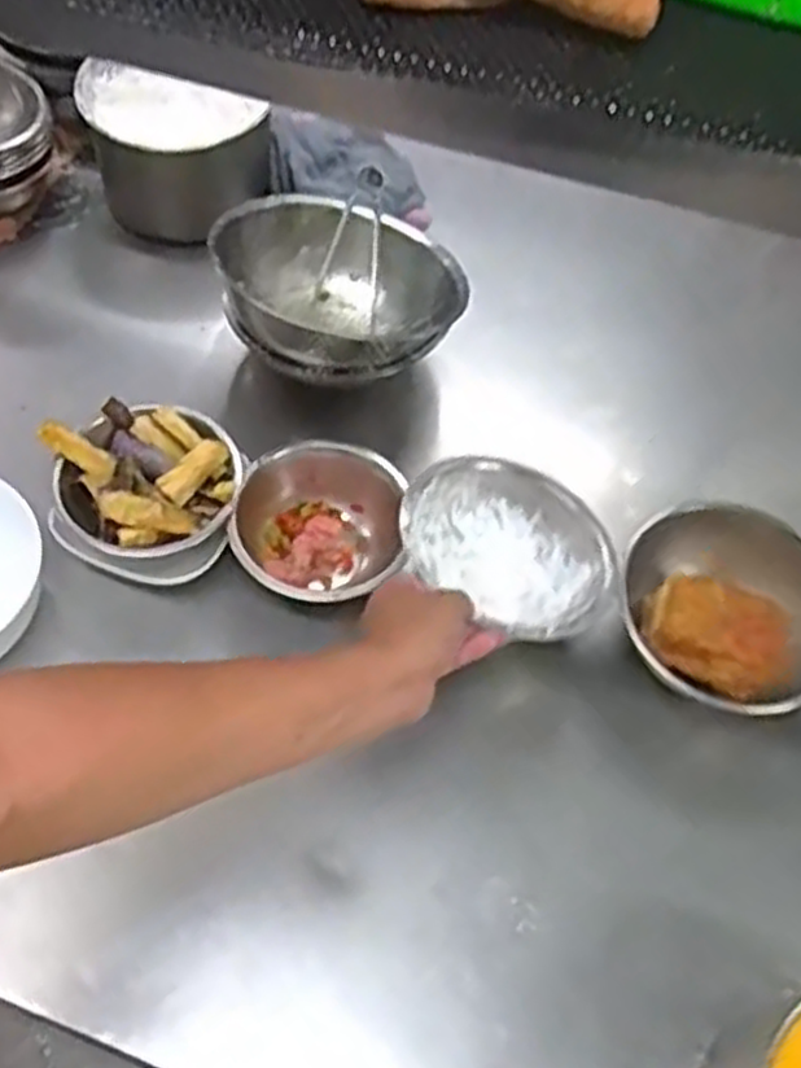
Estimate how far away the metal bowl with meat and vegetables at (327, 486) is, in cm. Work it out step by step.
Edge pixels: (228, 526), (399, 526)
Physical span ≈ 14.6 cm
Span in the image = 399 − 228 = 171 px
Focal length ≈ 950 px
Depth = focal length × physical span / span in the image = 950 × 14.6 / 171 = 81.1 cm
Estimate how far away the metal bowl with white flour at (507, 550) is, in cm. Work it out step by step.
Edge pixels: (402, 550), (613, 550)
Physical span ≈ 17.0 cm
Span in the image = 613 − 402 = 211 px
Depth = focal length × physical span / span in the image = 950 × 17.0 / 211 = 76.5 cm
